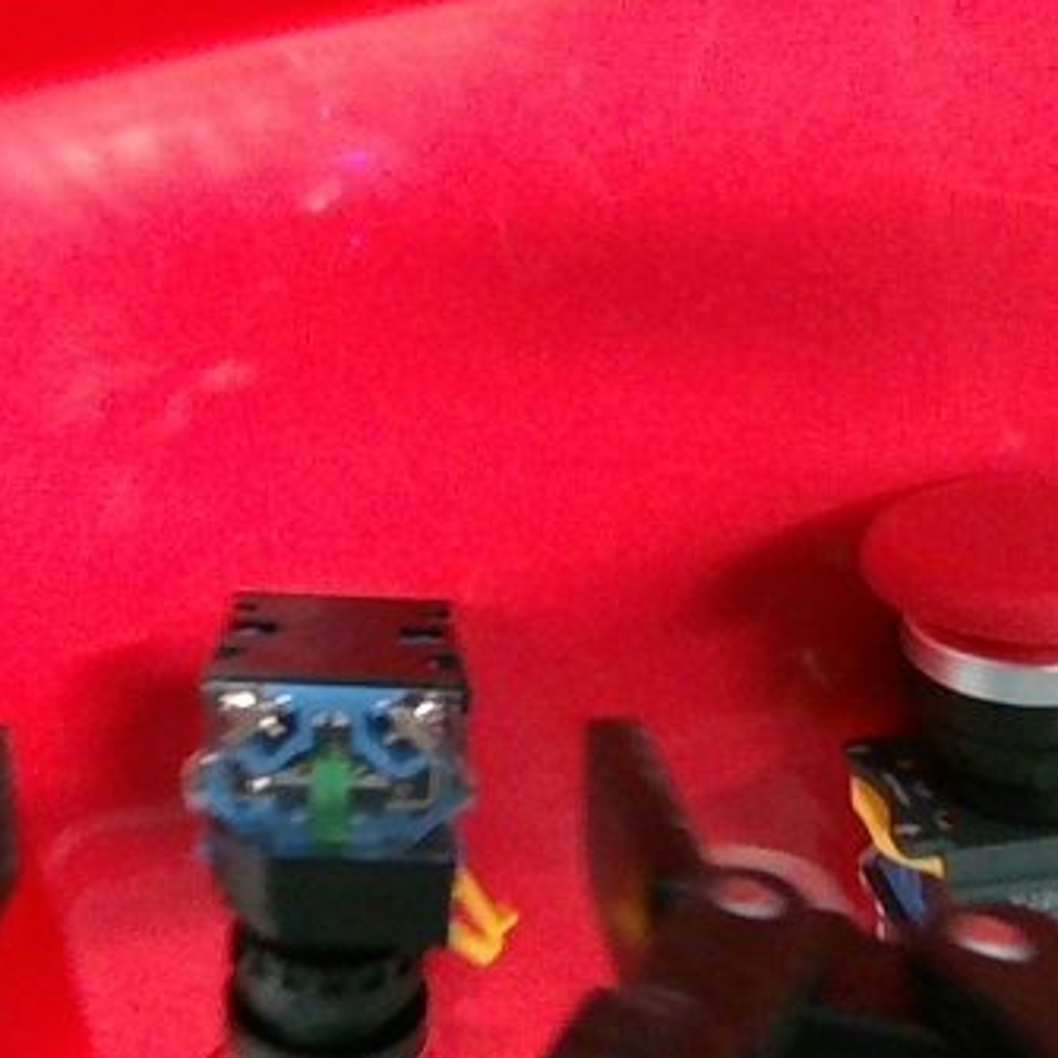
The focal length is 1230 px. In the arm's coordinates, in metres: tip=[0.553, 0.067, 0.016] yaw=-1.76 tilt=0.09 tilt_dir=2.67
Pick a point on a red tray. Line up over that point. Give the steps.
Red tray: pixel (516, 168)
Going straight down, the gripper lands at: (299, 820)
Offset right in the image ≈ 0.031 m
Offset up in the image ≈ 0.085 m
Image right, in the arm's axes = (cos(yaw), sin(yaw)) = (cos(-1.76), sin(-1.76)) = (-0.188, -0.982)
Image up, in the arm's axes = (-sin(yaw), cos(yaw)) = (0.982, -0.188)
Move = offset right * image right + offset up * image up = 0.031 * (-0.188, -0.982) + 0.085 * (0.982, -0.188) = (0.078, -0.046) m
Goal = tip + move = (0.553, 0.067) + (0.078, -0.046) = (0.631, 0.021) m
Distance to move = sqrt(0.078^2 + (-0.046)^2) = 0.091 m
Lined up before the move (within 0.02 m)? 0.091 >= 0.02, so no
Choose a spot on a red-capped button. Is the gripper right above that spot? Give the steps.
Red-capped button: pixel (1021, 566)
Going straight down, the gripper lands at: (299, 820)
Offset right in the image ≈ 0.094 m
Offset up in the image ≈ 0.035 m
Image right, in the arm's axes = (cos(yaw), sin(yaw)) = (cos(-1.76), sin(-1.76)) = (-0.188, -0.982)
Image up, in the arm's axes = (-sin(yaw), cos(yaw)) = (0.982, -0.188)
Move = offset right * image right + offset up * image up = 0.094 * (-0.188, -0.982) + 0.035 * (0.982, -0.188) = (0.017, -0.099) m
Goal = tip + move = (0.553, 0.067) + (0.017, -0.099) = (0.570, -0.032) m
Distance to move = sqrt(0.017^2 + (-0.099)^2) = 0.100 m
Lined up (within 0.02 m)? 0.100 >= 0.02, so no
